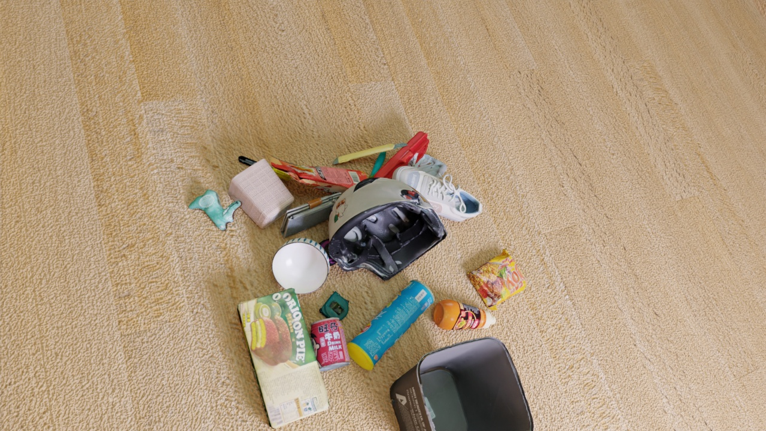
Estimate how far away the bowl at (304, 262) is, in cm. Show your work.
Edge pixels: (271, 266), (329, 266)
Real size across the line of sight ~ 12.0 cm
Apparent size = 329 - 271 = 58 px
Focal length ~ 550 px
Distance from the camera = focal length * real size / apparent size = 550 * 12.0 / 58 = 113.8 cm
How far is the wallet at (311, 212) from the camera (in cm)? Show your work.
Edge pixels: (283, 218), (341, 194)
Real size across the line of sight ~ 13.4 cm
Apparent size = sqrt((341 - 283)**2 + (218 - 194)**2) = 63 px
Distance from the camera = focal length * real size / apparent size = 550 * 13.4 / 63 = 117.0 cm
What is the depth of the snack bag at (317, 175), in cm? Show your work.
Edge pixels: (267, 161), (367, 175)
Real size across the line of sight ~ 22.0 cm
Apparent size = sqrt((367 - 267)**2 + (175 - 161)**2) = 101 px
Distance from the camera = focal length * real size / apparent size = 550 * 22.0 / 101 = 119.8 cm
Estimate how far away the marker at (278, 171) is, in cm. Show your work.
Edge pixels: (238, 157), (291, 178)
Real size across the line of sight ~ 12.8 cm
Apparent size = sqrt((291 - 238)**2 + (178 - 157)**2) = 57 px
Distance from the camera = focal length * real size / apparent size = 550 * 12.8 / 57 = 123.5 cm
